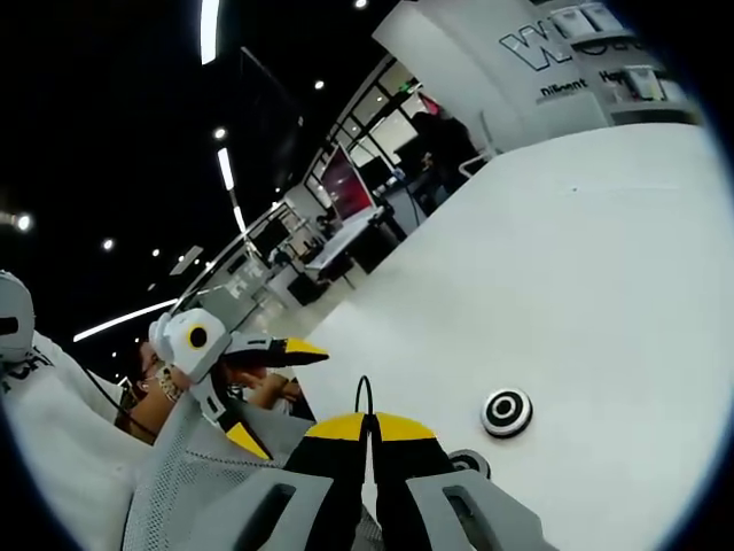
If I drew a straight line from pixel (204, 351) to pixel (234, 303), how long would it be, in cm? Reply in plain English.
=> As the crow flies, pixel (204, 351) to pixel (234, 303) is 502.0 centimetres.
If I drew a straight line from pixel (476, 310) to pixel (571, 349), how long would it be, in cm? Reply in plain English.
=> As the crow flies, pixel (476, 310) to pixel (571, 349) is 14.0 centimetres.
If I drew a straight line from pixel (455, 450) to pixel (451, 344), how long would it be, in cm? Reply in plain English.
=> As the crow flies, pixel (455, 450) to pixel (451, 344) is 13.0 centimetres.
Give the depth of pixel (455, 450) relative to the camera. Use cm. Reply in plain English.
=> Looking through the camera, pixel (455, 450) is about 16.4 centimetres away.
Please tell me the depth of pixel (571, 349) as seen from the camera. Use cm. Reply in plain English.
=> The distance from the camera to pixel (571, 349) comes out to 15.6 centimetres.
Which one is deeper in the image, pixel (451, 344) or pixel (226, 145)? Reply in plain English.
=> Checking pixel (226, 145) against pixel (451, 344), the farther from the camera turns out to be pixel (226, 145).
Give the depth of pixel (234, 303) relative to the camera. Use cm. Reply in plain English.
=> From the viewpoint of this photo, pixel (234, 303) is 448.8 centimetres away.
Depth of pixel (204, 351) from the viewer, in cm? Reply in plain English.
=> The range from the camera to pixel (204, 351) is 21.6 centimetres.
